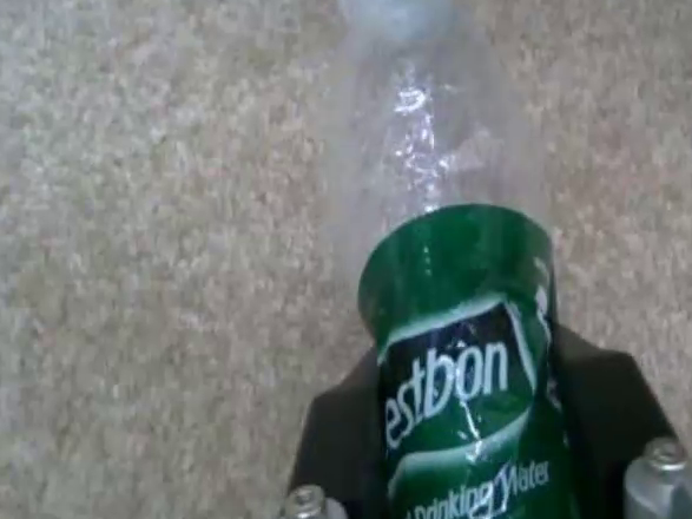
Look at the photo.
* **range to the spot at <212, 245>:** 6 in.
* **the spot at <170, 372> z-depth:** 6 in.
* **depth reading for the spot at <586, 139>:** 7 in.
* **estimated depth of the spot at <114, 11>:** 7 in.
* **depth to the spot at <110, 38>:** 7 in.
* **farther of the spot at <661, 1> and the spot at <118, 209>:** The spot at <661, 1>.
